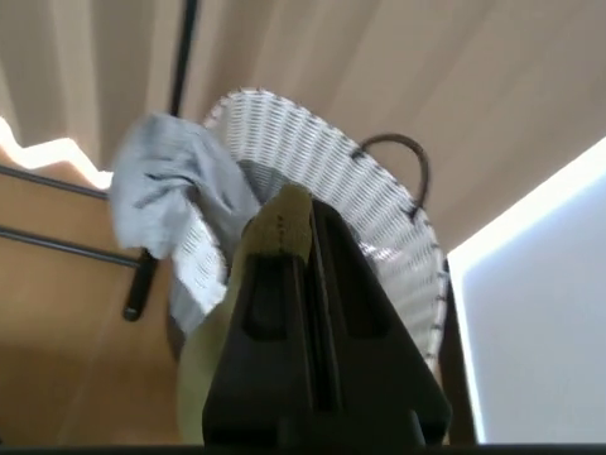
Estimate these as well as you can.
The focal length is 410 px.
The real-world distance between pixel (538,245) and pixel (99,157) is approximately 0.989 metres.
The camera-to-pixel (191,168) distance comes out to 0.466 metres.
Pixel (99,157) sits 0.946 metres from the camera.
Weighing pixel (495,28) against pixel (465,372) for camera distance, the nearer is pixel (495,28).
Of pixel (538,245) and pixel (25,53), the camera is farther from pixel (538,245).
